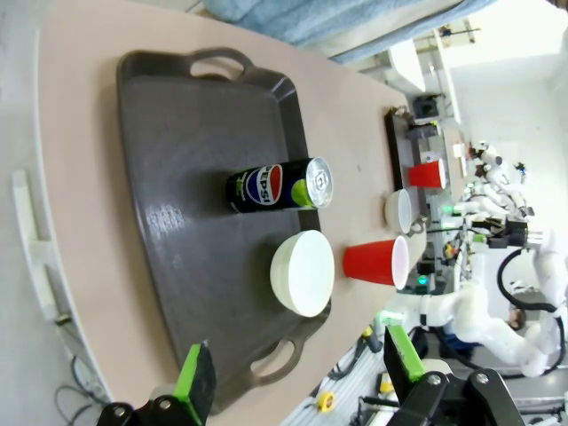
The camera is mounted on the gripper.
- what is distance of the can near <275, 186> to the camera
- 12.4 inches
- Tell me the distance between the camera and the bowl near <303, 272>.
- 15.7 inches
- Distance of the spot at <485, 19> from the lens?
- 111.2 inches
